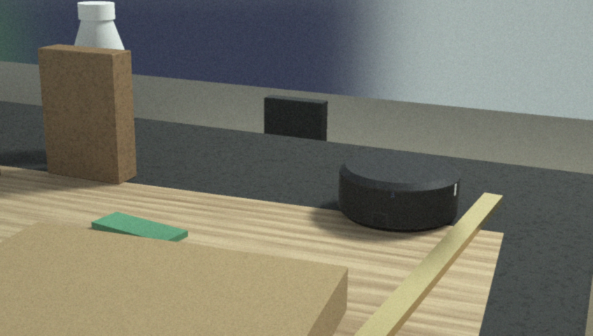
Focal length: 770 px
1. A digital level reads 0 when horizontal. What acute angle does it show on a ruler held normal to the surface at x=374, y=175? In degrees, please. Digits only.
90
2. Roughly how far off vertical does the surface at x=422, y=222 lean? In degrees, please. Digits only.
0
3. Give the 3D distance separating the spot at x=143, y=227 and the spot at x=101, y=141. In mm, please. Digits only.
121
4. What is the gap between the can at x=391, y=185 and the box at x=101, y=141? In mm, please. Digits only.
173
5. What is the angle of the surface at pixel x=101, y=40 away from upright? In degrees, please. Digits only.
19
